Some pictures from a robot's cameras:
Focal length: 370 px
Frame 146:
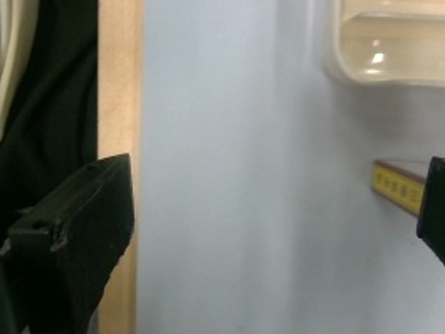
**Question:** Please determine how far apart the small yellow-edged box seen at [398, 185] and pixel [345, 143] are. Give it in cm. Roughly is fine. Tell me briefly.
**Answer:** Close to 5cm.

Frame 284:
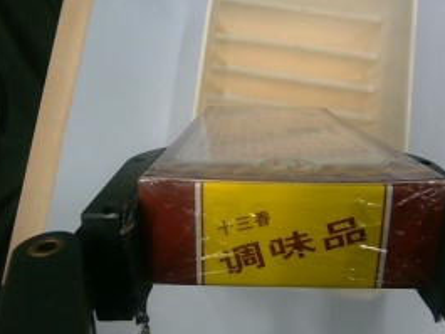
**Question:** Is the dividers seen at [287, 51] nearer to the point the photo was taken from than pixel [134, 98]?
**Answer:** Yes

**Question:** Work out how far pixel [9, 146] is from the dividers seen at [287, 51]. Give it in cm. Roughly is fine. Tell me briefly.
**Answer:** Close to 28cm.

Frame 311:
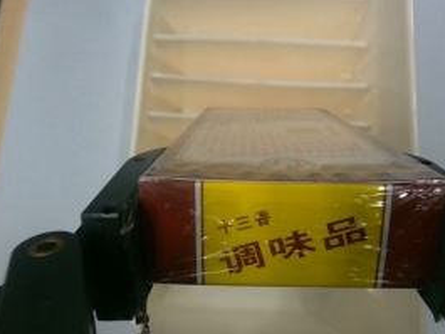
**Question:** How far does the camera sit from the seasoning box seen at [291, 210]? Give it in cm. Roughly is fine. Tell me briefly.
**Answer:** That's 7cm.

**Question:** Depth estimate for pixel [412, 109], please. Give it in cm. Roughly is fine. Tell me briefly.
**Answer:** 16cm or so.

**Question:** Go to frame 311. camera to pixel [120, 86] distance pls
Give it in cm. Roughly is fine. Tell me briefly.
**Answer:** Depth: 27cm.

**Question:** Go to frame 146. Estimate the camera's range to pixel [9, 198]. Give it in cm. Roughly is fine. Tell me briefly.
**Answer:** Looks like 35cm.

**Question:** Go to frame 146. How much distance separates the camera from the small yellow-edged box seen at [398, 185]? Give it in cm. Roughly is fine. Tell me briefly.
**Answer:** I'd say 22cm.

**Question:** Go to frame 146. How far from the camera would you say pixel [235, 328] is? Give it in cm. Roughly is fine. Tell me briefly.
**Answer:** Close to 28cm.

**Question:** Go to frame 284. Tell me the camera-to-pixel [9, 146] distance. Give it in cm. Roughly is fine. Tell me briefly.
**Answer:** I'd estimate 37cm.

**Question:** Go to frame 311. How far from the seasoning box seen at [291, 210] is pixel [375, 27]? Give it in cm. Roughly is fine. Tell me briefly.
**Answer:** The distance is about 17cm.

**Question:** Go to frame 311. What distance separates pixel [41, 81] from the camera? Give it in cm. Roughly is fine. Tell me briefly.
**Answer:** About 28cm from the camera.

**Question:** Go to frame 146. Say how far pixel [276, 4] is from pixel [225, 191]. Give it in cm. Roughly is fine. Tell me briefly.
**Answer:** Straight line: 13cm.

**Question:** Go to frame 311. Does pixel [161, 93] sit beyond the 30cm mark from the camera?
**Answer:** No

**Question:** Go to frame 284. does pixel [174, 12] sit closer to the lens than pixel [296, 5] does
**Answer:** No

